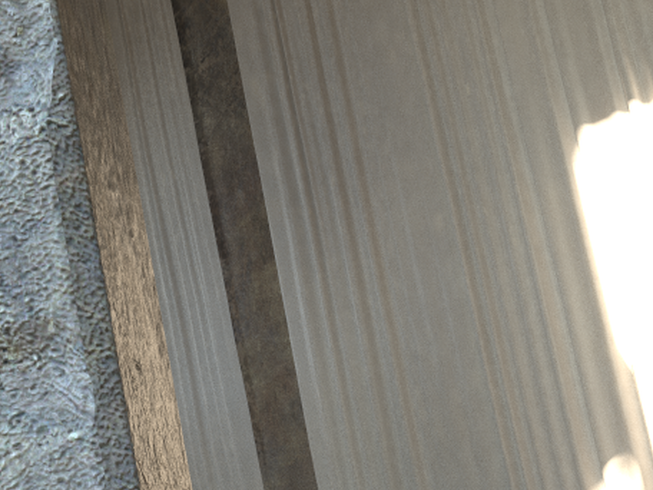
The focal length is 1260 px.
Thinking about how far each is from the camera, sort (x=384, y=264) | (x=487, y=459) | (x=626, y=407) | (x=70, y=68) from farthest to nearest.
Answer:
(x=384, y=264) → (x=487, y=459) → (x=626, y=407) → (x=70, y=68)

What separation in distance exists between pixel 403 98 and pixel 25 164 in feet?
38.7

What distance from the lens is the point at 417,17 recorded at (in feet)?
40.9

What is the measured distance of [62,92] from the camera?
3.14 feet

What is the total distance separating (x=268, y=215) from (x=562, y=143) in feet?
13.1

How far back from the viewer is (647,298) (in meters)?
10.6

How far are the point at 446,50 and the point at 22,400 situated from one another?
37.9 feet

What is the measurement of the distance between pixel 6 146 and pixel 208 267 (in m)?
13.9

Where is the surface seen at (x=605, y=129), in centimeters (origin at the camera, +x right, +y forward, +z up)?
(242, 1091, 100)

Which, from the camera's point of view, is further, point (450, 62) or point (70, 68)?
point (450, 62)

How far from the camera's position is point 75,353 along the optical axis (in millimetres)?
902

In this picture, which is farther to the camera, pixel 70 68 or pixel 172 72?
pixel 172 72

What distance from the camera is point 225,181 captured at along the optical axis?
1481cm

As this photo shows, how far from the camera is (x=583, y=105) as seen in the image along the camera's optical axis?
36.2 ft

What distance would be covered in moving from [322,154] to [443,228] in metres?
1.92

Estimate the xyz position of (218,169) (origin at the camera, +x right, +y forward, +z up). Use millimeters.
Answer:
(-1266, 14905, 877)

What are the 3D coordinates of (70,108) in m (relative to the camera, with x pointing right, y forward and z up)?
(-0.19, 0.96, 0.10)

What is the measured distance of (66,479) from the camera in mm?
881

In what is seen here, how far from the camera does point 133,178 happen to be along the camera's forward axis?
4.00ft

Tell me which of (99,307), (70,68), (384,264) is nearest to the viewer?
(99,307)

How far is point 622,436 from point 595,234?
5.83ft

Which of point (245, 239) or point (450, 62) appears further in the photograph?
point (245, 239)

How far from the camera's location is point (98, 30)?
1.18 meters
